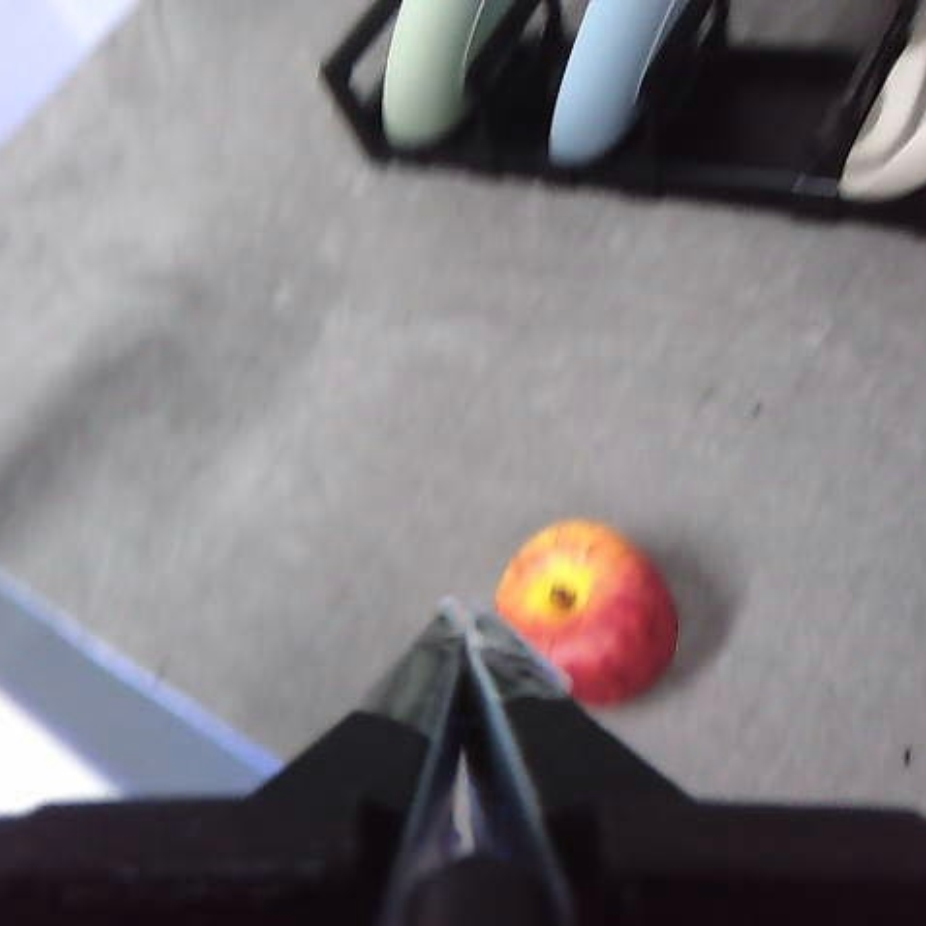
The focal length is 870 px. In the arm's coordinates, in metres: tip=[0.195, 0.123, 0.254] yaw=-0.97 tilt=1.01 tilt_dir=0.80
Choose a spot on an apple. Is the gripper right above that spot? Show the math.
Apple: pixel (586, 595)
Spot straight below the gripper: (659, 897)
Offset right in the picture ≈ -0.007 m
Offset up in the picture ≈ 0.094 m
Picture right, in the arm's axes = (cos(yaw), sin(yaw)) = (cos(-0.97), sin(-0.97)) = (0.565, -0.825)
Picture up, in the arm's axes = (-sin(yaw), cos(yaw)) = (0.825, 0.565)
Move = offset right × picture right + offset up × picture up = -0.007 × (0.565, -0.825) + 0.094 × (0.825, 0.565) = (0.074, 0.059) m
Goal = tip + move = (0.195, 0.123) + (0.074, 0.059) = (0.269, 0.182) m
Length of the move = √(0.074² + 0.059²) = 0.095 m
Lined up (within 0.02 m)? 0.095 ≥ 0.02, so no
